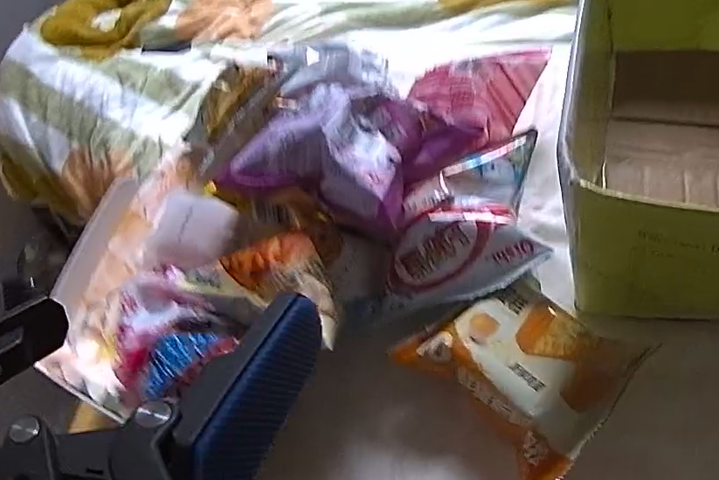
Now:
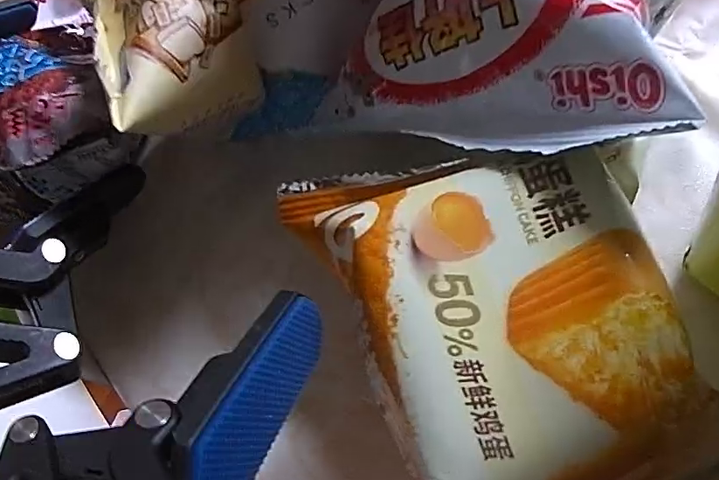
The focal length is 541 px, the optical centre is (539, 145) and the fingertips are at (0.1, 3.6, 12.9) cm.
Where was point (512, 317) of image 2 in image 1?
[520, 344]
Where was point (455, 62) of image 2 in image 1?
[447, 266]
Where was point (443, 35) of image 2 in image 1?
[438, 257]
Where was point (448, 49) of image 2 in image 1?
[442, 262]
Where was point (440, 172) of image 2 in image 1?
[461, 310]
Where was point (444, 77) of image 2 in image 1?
[445, 273]
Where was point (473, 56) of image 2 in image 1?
[455, 261]
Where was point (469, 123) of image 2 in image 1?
[464, 288]
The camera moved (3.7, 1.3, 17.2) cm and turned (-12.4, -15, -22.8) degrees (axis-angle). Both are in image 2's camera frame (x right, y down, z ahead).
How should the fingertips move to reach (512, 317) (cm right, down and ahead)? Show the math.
Match in image 1: (520, 344)
Lens distortion: too large to triangulate
Estimated depth ≈ 10.0 cm
Right of the camera = (x − centre x) × depth / focal length = (512 − 539) × 10.0 / 541 = -0.5 cm
Down from the camera = (y − centre y) × depth / focal length = (317 − 145) × 10.0 / 541 = 3.2 cm
Offset = (right, down, depth) − fingertips = (-0.5, 3.2, 10.0) − (0.1, 3.6, 12.9) = (-0.6, -0.4, -2.9) cm
Between the fingers? maybe
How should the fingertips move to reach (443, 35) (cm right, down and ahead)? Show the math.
Match in image 1: (438, 257)
Lens distortion: small
With the camera's turn undone = (438, 257) rotated by (12.4, 15, 22.8) degrees = (567, 121)
Shift in x = 567 − 443 = 124 px
Pixels from centre = 567 − 539 = 28 px
Depth = (focal length × move right − pixels from centre × move ahead) / shift = (541 × 3.7 − 28 × 17.2) / 124 = (2001.7 − 481.6) / 124 = 1520.1 / 124 = 12.3 cm
Right of the camera = (x − centre x) × depth / focal length = (443 − 539) × 12.3 / 541 = -2.2 cm
Down from the camera = (y − centre y) × depth / focal length = (35 − 145) × 12.3 / 541 = -2.5 cm
Offset = (right, down, depth) − fingertips = (-2.2, -2.5, 12.3) − (0.1, 3.6, 12.9) = (-2.3, -6.1, -0.6) cm
Between the fingers? no
